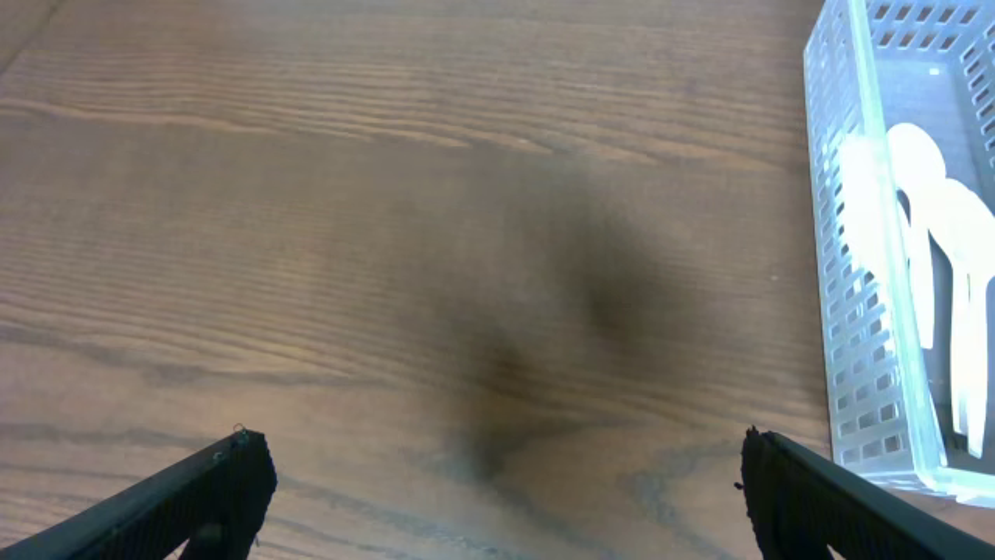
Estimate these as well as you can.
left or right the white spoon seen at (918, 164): right
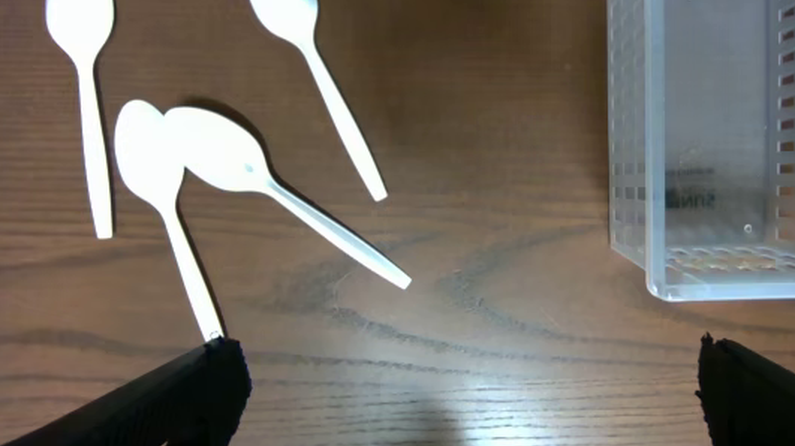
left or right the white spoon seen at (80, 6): left
